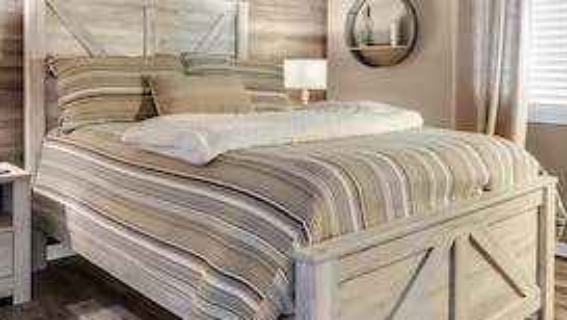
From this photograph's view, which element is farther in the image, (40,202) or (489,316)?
(40,202)

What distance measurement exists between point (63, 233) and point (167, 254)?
1.05 m

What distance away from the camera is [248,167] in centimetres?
201

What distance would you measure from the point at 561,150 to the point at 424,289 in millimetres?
2298

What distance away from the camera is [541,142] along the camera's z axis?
4.07m

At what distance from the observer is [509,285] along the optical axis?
271cm

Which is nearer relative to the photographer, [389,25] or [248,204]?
[248,204]

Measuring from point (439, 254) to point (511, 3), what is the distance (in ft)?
7.94

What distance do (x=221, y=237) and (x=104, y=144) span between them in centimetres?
105

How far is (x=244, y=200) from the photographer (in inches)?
76.4

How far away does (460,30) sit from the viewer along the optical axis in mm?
4193

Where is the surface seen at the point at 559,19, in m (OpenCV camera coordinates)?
(1.83, -0.96, 3.87)

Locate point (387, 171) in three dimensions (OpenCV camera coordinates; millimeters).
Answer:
(360, 28, 2078)

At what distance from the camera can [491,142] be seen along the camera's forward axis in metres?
2.72

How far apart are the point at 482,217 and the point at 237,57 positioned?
8.15 ft

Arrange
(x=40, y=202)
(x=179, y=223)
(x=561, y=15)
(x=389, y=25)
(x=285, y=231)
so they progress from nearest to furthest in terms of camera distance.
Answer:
(x=285, y=231) → (x=179, y=223) → (x=40, y=202) → (x=561, y=15) → (x=389, y=25)

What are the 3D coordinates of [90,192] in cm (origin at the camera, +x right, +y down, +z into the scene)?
(-96, 15, 273)

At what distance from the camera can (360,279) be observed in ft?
6.27

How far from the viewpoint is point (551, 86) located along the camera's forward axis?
13.0ft

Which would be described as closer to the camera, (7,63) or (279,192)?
(279,192)

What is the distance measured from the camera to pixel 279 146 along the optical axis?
232 cm

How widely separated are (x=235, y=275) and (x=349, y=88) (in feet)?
11.5

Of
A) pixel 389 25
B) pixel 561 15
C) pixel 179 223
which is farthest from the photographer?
pixel 389 25
